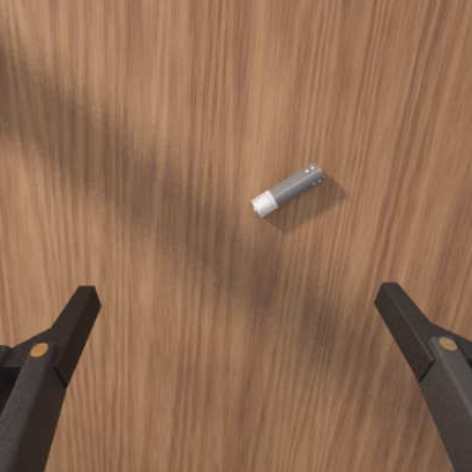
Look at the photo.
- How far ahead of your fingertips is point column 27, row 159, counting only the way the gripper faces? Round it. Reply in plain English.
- Around 12 cm to go.
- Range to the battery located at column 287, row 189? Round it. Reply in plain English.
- I'd estimate 20 cm.
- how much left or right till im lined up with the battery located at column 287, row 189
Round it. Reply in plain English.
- 4 cm to the right or so.
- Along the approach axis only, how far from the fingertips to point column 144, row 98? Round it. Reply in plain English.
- 14 cm along the approach axis.
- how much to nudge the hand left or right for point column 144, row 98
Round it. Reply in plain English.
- About 6 cm to the left, I think.
